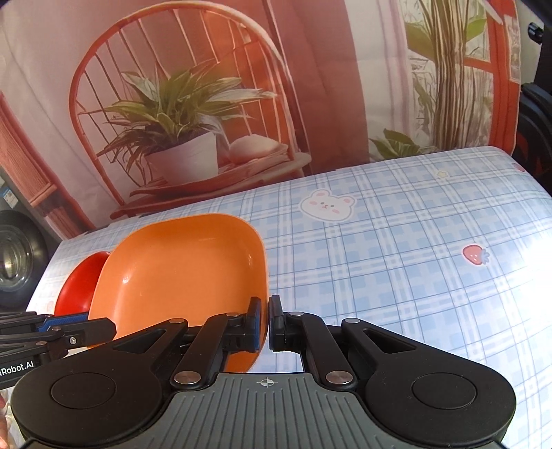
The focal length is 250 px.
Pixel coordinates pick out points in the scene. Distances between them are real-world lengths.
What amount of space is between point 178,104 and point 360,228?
13.15 inches

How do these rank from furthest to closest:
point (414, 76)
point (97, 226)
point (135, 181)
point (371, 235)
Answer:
point (97, 226), point (135, 181), point (414, 76), point (371, 235)

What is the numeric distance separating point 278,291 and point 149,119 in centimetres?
35.9

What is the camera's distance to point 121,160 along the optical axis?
435mm

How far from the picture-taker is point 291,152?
1.464ft

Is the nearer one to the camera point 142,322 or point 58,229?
point 142,322

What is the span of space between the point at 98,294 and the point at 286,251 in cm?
18.3

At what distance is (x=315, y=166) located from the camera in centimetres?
47.1

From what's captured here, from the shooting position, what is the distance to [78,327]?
0.14 m

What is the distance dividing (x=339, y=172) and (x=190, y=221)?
0.746 ft

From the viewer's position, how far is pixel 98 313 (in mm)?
158

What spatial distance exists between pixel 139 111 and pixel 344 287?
41.2cm

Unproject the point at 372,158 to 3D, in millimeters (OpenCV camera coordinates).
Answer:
(205, -156, 440)

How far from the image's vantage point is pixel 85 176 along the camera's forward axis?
17.99 inches

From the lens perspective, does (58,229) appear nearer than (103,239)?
No

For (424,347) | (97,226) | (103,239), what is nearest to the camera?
(424,347)

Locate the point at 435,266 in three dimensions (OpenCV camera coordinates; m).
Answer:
(0.156, 0.024, 0.197)

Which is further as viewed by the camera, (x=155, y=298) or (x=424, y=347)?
(x=155, y=298)

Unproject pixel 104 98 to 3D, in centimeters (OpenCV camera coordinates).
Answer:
(-27.7, -24.7, 33.4)

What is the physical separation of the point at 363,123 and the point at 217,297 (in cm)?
38.3

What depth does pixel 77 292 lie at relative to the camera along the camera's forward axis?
0.27 meters

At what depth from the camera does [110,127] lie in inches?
14.95

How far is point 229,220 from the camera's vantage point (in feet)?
0.63
